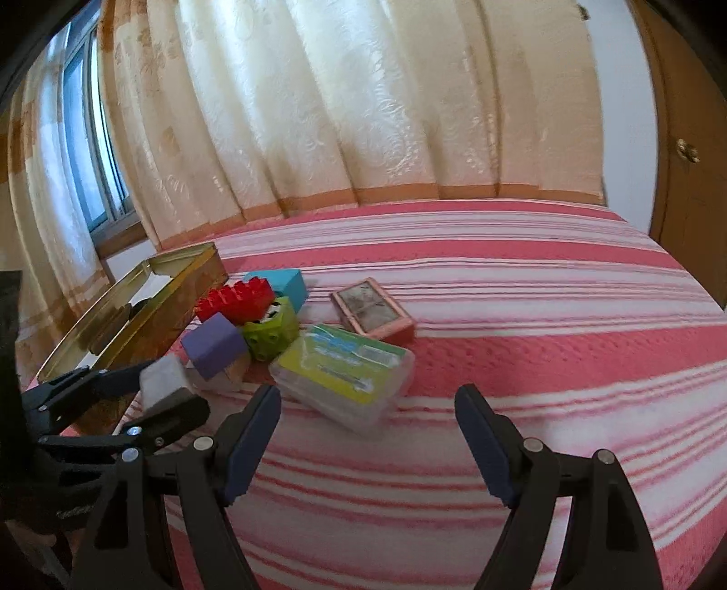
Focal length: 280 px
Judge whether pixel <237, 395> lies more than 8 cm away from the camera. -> yes
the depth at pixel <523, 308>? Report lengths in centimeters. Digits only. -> 20.3
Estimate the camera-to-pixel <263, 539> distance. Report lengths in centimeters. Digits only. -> 9.7
